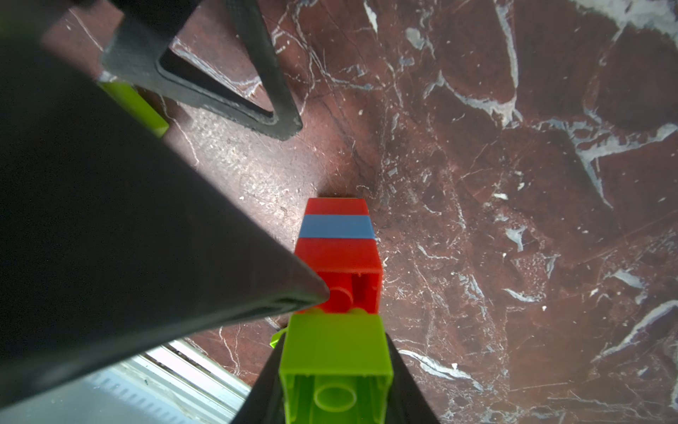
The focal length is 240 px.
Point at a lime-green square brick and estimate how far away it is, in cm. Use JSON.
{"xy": [335, 361], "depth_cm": 6.8}
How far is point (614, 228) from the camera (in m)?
0.18
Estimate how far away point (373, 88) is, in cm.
14.8
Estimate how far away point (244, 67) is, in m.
0.14
